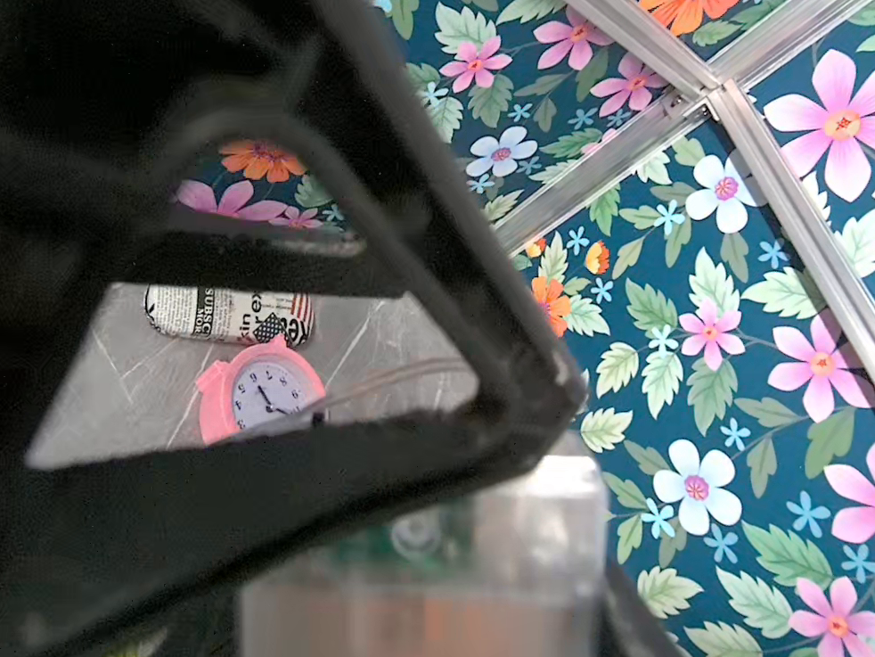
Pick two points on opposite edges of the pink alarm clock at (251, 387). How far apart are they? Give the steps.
True span ≈ 10.7 cm
Edge pixels: (201, 406), (309, 366)
Apparent span = sqrt((309 - 201)^2 + (406 - 366)^2) = 115 px
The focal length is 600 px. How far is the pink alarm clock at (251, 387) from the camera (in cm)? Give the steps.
Distance = focal length * true span / apparent span = 600 * 10.7 / 115 = 55.8 cm
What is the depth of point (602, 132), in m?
0.713
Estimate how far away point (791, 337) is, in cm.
58.5
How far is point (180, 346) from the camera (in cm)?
52.9
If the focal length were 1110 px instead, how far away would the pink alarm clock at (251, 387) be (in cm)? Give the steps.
Distance = focal length * true span / apparent span = 1110 * 10.7 / 115 = 103.3 cm
